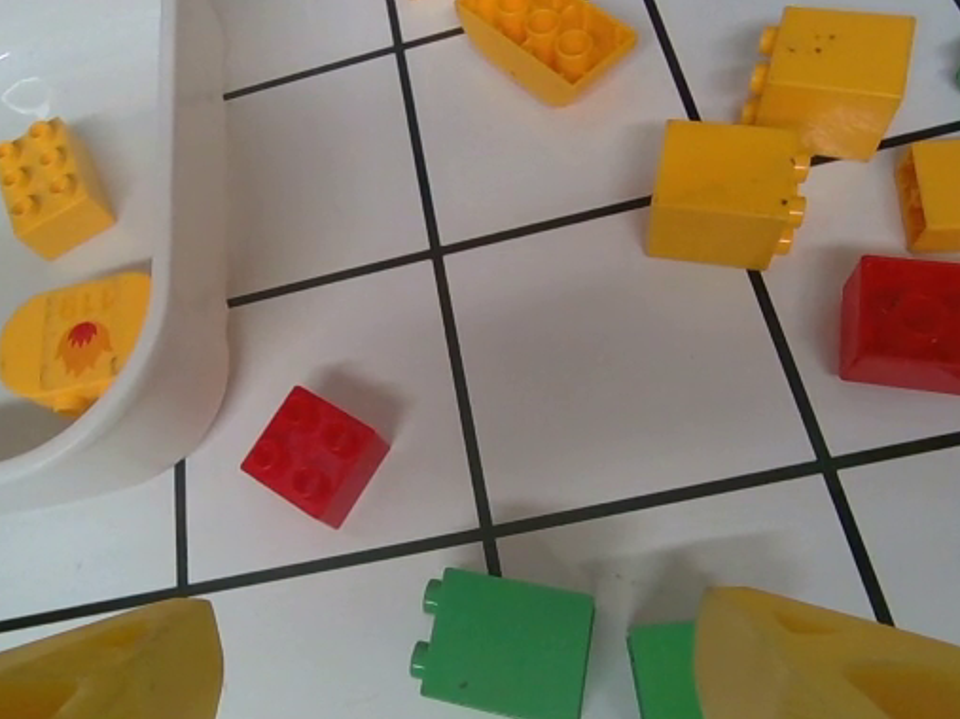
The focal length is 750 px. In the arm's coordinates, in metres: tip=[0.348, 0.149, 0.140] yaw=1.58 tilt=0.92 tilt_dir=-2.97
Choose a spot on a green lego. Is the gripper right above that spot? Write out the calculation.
Green lego: at (506, 649)
Spot straight below the gripper: (537, 671)
Offset right in the picture ≈ -0.007 m
Offset up in the picture ≈ 0.005 m
Picture right, in the arm's axes = (cos(yaw), sin(yaw)) = (cos(1.58), sin(1.58)) = (-0.009, 1.000)
Picture up, in the arm's axes = (-sin(yaw), cos(yaw)) = (-1.000, -0.009)
Move = offset right × picture right + offset up × picture up = -0.007 × (-0.009, 1.000) + 0.005 × (-1.000, -0.009) = (-0.005, -0.007) m
Target = tip + move = (0.348, 0.149) + (-0.005, -0.007) = (0.343, 0.142) m
Length of the move = √((-0.005)² + (-0.007)²) = 0.009 m
Lined up (within 0.02 m)? 0.009 < 0.02, so yes
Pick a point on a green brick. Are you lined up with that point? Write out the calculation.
Green brick: at (661, 649)
Spot straight below the gripper: (537, 671)
Offset right in the picture ≈ 0.030 m
Offset up in the picture ≈ 0.005 m
Picture right, in the arm's axes = (cos(yaw), sin(yaw)) = (cos(1.58), sin(1.58)) = (-0.009, 1.000)
Picture up, in the arm's axes = (-sin(yaw), cos(yaw)) = (-1.000, -0.009)
Move = offset right × picture right + offset up × picture up = 0.030 × (-0.009, 1.000) + 0.005 × (-1.000, -0.009) = (-0.005, 0.030) m
Target = tip + move = (0.348, 0.149) + (-0.005, 0.030) = (0.343, 0.179) m
Length of the move = √((-0.005)² + 0.030²) = 0.030 m
Lined up (within 0.02 m)? 0.030 ≥ 0.02, so no
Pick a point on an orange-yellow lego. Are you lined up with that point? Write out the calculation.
Orange-yellow lego: at (523, 19)
Spot straight below the gripper: (537, 671)
Offset right in the picture ≈ 0.010 m
Offset up in the picture ≈ 0.221 m
Picture right, in the arm's axes = (cos(yaw), sin(yaw)) = (cos(1.58), sin(1.58)) = (-0.009, 1.000)
Picture up, in the arm's axes = (-sin(yaw), cos(yaw)) = (-1.000, -0.009)
Move = offset right × picture right + offset up × picture up = 0.010 × (-0.009, 1.000) + 0.221 × (-1.000, -0.009) = (-0.221, 0.008) m
Target = tip + move = (0.348, 0.149) + (-0.221, 0.008) = (0.127, 0.157) m
Length of the move = √((-0.221)² + 0.008²) = 0.221 m
Lined up (within 0.02 m)? 0.221 ≥ 0.02, so no
